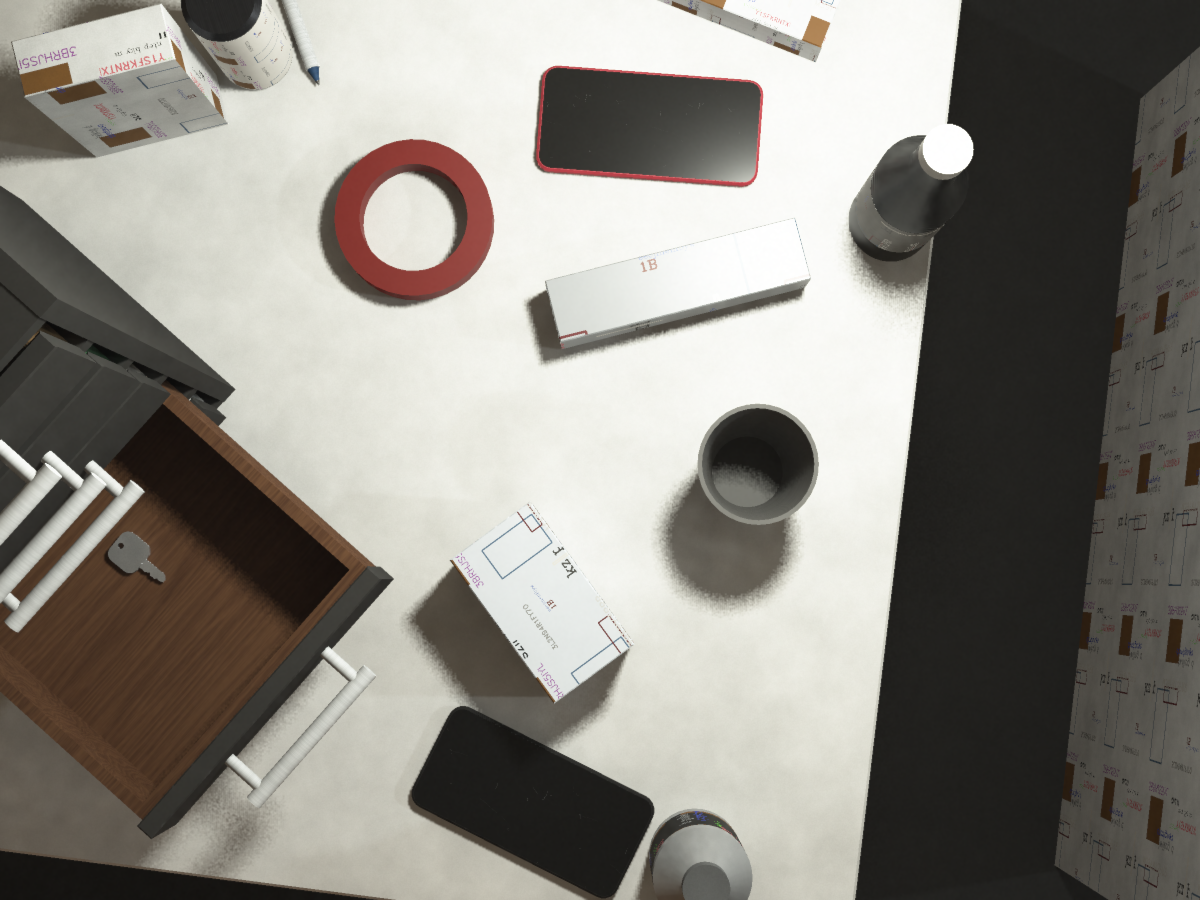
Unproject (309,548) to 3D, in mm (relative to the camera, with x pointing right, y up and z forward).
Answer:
(-190, -64, 1265)

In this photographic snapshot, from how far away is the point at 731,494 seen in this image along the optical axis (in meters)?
1.367

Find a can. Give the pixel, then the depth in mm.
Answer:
(242, 39), 1266 mm

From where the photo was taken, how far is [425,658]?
136.3 cm

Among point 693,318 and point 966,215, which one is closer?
point 693,318

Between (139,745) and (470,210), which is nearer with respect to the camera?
(139,745)

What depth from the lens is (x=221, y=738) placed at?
3.896 ft

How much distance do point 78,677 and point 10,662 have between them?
0.145 feet

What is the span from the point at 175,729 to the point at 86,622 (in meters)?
0.091

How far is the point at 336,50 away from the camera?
1391 millimetres

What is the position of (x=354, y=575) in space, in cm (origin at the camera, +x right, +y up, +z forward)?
(-15.3, -7.8, 120.7)

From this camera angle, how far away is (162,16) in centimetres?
121.4

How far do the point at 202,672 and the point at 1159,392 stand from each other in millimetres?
1112

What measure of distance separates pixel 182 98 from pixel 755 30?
1.319 feet

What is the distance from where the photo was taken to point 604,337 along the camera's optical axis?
1371 millimetres

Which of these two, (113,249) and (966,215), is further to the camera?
(966,215)

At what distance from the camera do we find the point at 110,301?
117.9 cm

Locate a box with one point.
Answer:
[678, 283]

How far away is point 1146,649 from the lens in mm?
1901
